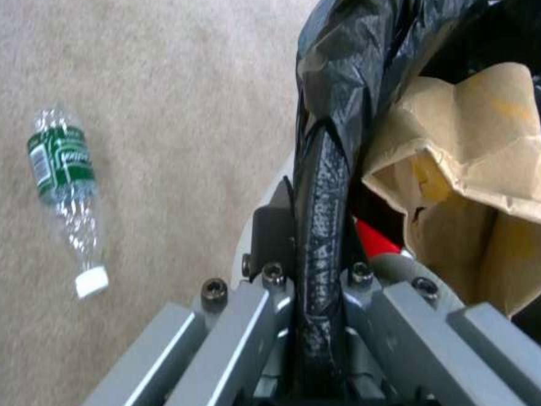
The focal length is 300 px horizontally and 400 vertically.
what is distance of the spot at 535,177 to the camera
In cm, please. 11.5
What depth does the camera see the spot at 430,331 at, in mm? 70
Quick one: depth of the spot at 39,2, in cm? 43.7
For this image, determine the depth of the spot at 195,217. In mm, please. 468
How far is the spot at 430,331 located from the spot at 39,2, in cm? 58.4
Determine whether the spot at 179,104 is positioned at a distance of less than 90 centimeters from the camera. yes
